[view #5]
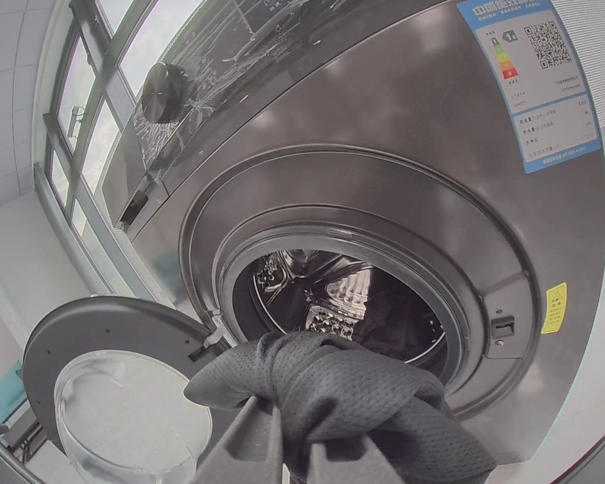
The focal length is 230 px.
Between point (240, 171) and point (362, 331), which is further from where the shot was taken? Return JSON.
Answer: {"value": "point (362, 331)"}
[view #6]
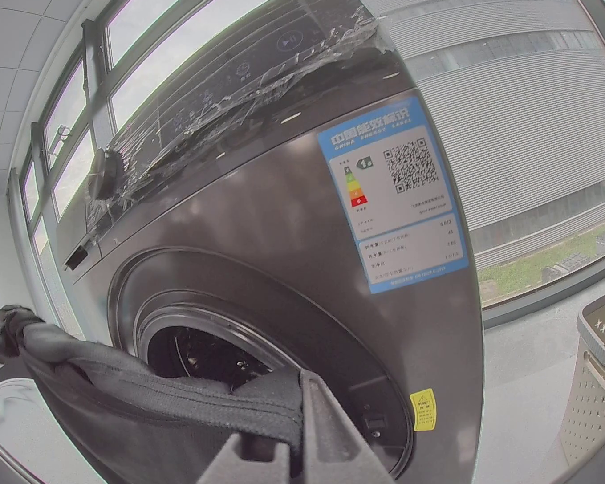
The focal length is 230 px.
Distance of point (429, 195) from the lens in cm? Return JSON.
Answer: {"value_cm": 12.9}
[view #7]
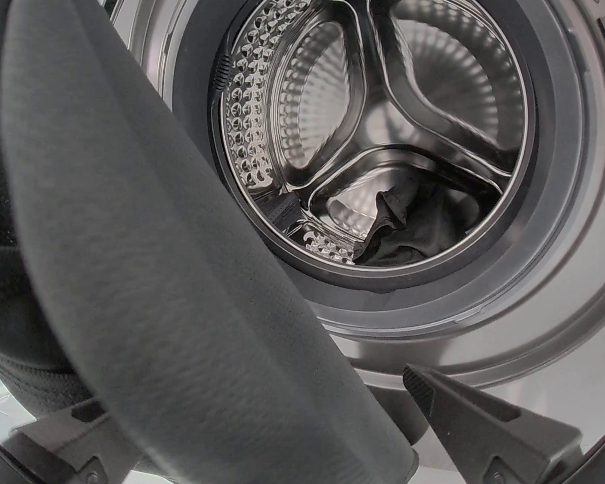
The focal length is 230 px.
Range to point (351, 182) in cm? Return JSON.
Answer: {"value_cm": 43.8}
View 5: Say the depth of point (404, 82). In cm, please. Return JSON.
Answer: {"value_cm": 11.9}
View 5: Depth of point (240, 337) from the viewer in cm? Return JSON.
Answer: {"value_cm": 34.6}
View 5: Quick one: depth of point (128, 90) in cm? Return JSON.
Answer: {"value_cm": 111.8}
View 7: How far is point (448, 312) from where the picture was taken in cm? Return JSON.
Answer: {"value_cm": 13.4}
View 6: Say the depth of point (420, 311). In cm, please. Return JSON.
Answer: {"value_cm": 14.4}
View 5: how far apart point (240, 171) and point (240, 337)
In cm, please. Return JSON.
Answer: {"value_cm": 26.6}
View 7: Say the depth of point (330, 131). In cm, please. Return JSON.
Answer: {"value_cm": 40.6}
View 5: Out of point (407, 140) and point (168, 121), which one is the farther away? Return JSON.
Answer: {"value": "point (168, 121)"}
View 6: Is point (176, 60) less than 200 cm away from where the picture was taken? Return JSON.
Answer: {"value": true}
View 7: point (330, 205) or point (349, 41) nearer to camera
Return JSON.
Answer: {"value": "point (349, 41)"}
